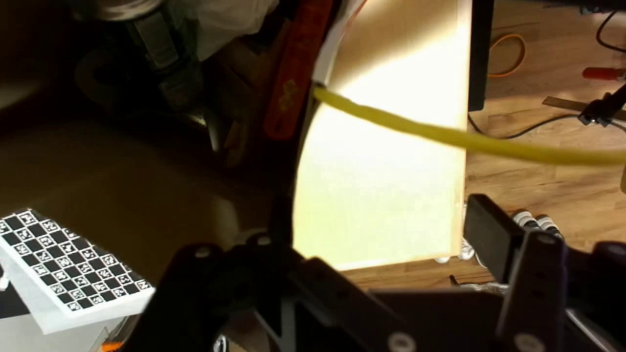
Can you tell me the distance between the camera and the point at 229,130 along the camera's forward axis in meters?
0.30

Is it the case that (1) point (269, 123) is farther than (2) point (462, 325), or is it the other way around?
(1) point (269, 123)

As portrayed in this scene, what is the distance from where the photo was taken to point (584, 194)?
1512mm

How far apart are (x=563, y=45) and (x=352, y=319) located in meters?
1.53

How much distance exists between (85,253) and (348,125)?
16.42 inches

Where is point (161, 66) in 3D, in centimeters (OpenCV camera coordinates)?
(-10.7, -7.6, 24.9)

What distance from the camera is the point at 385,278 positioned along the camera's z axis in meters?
1.65

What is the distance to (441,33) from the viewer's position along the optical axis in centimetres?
47.3

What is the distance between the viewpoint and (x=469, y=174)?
1450mm

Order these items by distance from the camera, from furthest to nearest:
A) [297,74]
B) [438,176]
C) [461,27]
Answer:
[438,176] → [461,27] → [297,74]

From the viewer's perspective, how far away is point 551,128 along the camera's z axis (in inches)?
54.20

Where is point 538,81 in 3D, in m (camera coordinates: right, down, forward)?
(0.802, -0.342, 1.294)

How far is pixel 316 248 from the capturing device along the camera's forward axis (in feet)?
1.93

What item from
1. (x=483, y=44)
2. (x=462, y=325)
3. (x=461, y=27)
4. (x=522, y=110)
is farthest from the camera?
(x=522, y=110)

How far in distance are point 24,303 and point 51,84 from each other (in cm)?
47.8

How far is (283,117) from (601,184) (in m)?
1.72

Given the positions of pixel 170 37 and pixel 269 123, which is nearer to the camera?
pixel 170 37

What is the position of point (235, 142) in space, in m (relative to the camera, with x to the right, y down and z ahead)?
(-0.063, -0.027, 0.284)

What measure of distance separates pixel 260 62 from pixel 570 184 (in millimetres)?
1640

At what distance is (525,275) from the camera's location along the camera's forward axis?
3.71 inches

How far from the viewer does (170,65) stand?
0.25m

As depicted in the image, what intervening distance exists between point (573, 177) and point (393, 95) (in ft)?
4.49

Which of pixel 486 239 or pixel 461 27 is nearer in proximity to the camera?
pixel 486 239
